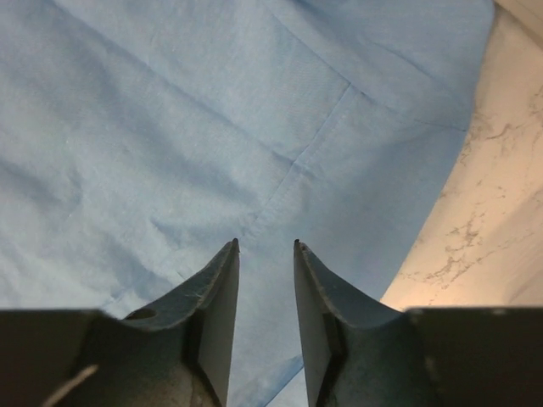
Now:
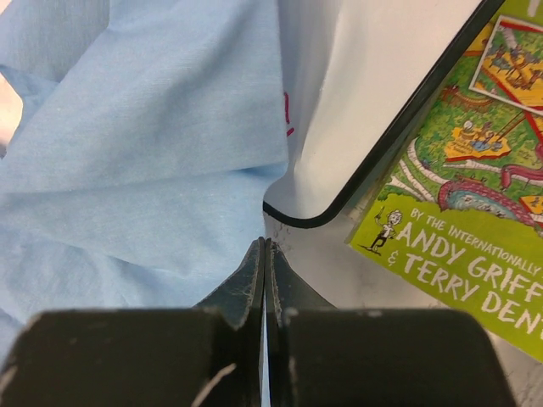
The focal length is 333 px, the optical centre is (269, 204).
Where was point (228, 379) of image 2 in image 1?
on the gripper
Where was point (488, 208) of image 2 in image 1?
out of view
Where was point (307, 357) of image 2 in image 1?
on the gripper
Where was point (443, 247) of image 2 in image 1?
out of view
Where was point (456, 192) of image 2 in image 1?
out of view
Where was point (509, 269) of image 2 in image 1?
out of view
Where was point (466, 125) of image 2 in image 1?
out of view
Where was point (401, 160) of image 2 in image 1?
out of view
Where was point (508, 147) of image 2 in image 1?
out of view
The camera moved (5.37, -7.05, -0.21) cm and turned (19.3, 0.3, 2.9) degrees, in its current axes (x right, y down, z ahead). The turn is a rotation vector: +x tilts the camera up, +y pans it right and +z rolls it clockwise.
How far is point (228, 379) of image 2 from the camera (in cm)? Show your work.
Match in image 1: it moves with the camera, so can't triangulate
Estimated depth ≈ 4.6 cm
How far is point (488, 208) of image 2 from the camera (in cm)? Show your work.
Match in image 1: out of view, so can't triangulate
Estimated depth ≈ 15.1 cm
